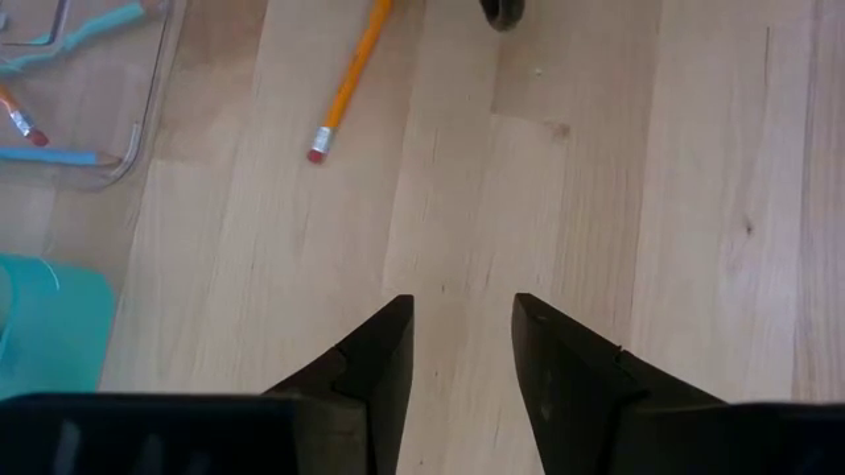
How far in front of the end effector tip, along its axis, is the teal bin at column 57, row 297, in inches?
In the gripper's forward direction, the gap from the tips to the teal bin at column 57, row 297 measures 2.8in.

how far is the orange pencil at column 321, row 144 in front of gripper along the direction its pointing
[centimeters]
Along the gripper's pointing direction, the orange pencil at column 321, row 144 lies ahead of the fingertips by 14.9cm.

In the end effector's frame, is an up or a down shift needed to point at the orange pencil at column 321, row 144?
In the end effector's frame, pointing straight at the orange pencil at column 321, row 144 requires the gripper to move up.

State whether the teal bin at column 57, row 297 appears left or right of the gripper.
The lateral correction needed for the teal bin at column 57, row 297 is to the left.

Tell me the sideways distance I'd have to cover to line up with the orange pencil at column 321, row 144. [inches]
The side-to-side move that centers the gripper on the orange pencil at column 321, row 144 is 2.8in to the left.

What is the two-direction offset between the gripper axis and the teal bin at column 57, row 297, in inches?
To line the gripper up with the teal bin at column 57, row 297 in its own frame, it should move 6.9in to the left and 1.3in down.

